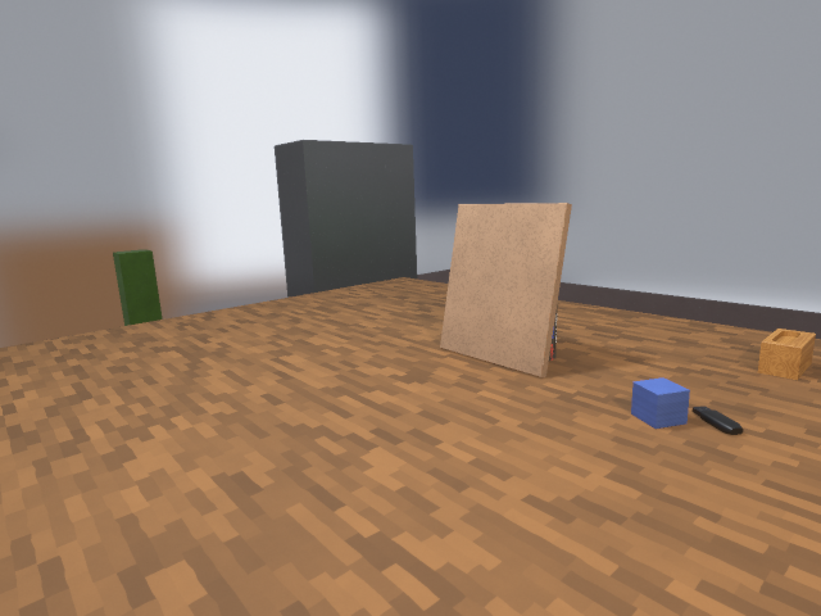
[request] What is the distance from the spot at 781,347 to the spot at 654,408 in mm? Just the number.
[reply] 203
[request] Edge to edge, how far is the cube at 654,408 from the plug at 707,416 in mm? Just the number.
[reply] 15
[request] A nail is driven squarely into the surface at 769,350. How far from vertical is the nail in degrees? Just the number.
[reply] 89
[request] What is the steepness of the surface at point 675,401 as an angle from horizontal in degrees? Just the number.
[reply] 90
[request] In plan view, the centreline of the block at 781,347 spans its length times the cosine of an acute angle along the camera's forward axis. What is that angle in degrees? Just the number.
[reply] 47
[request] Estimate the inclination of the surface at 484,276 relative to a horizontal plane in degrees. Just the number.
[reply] 78
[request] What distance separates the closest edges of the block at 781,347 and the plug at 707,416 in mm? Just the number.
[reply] 139
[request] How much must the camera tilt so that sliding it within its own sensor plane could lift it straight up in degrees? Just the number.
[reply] 13
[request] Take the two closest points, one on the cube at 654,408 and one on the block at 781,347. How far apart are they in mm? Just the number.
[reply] 162
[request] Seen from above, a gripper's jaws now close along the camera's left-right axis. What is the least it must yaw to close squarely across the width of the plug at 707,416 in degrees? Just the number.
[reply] 8
